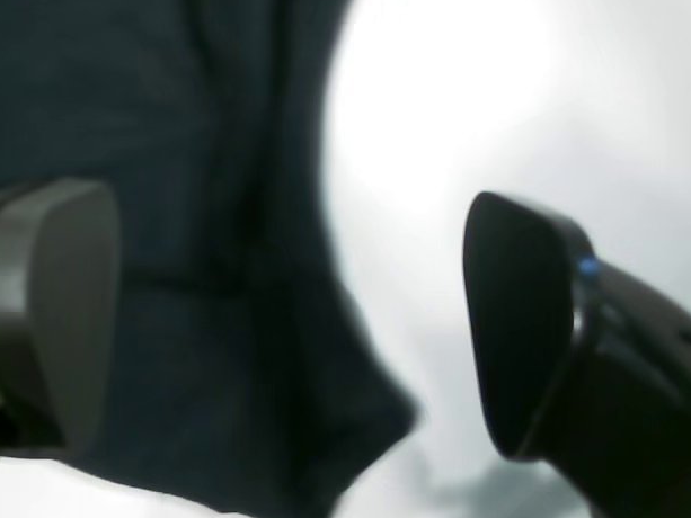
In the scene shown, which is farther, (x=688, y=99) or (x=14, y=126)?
(x=14, y=126)

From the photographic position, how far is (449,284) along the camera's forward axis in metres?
0.183

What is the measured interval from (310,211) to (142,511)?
0.428 ft

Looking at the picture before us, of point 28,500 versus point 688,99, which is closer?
point 688,99

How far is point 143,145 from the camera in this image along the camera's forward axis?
0.683 feet

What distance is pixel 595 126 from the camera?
0.171 meters

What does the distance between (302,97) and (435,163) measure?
0.150 feet

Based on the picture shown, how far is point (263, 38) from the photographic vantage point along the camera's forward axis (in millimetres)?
195

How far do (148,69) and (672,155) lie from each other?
0.525 ft

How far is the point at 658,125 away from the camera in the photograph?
0.549 ft

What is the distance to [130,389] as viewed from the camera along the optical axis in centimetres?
21.3

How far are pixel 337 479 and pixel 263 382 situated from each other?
3.9 cm

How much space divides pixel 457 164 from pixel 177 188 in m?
0.092

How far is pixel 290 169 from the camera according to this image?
194 mm

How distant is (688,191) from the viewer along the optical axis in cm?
16.6

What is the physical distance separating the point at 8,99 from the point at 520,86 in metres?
0.184

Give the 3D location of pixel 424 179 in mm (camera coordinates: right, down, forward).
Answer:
(22, -23, 185)

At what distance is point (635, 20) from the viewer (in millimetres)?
168

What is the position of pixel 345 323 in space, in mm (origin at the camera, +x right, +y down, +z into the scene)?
(-1, 20, 192)

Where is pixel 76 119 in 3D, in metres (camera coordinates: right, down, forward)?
(-0.097, -0.050, 0.216)
